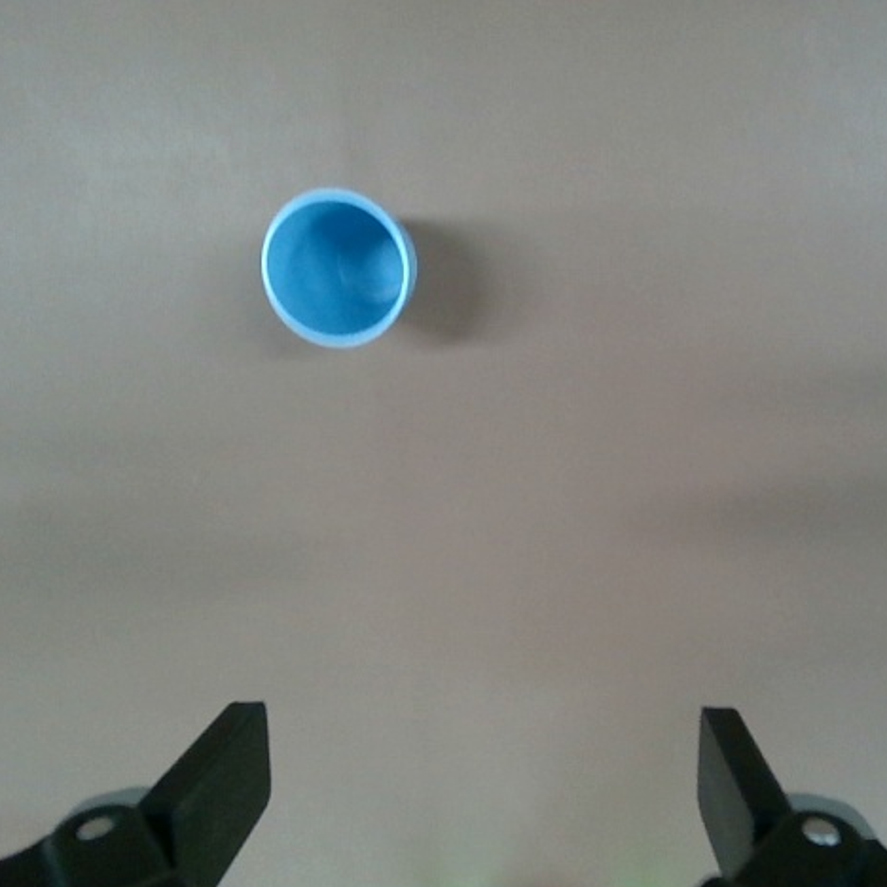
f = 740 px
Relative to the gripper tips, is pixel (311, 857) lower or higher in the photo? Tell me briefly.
In the photo, pixel (311, 857) appears lower than the gripper tips.
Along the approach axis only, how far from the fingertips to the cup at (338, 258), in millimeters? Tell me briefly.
338 mm forward.
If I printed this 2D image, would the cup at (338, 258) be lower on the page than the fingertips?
No.
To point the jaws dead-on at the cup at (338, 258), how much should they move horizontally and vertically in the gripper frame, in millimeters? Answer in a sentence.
Go 118 mm to the left and 151 mm up.
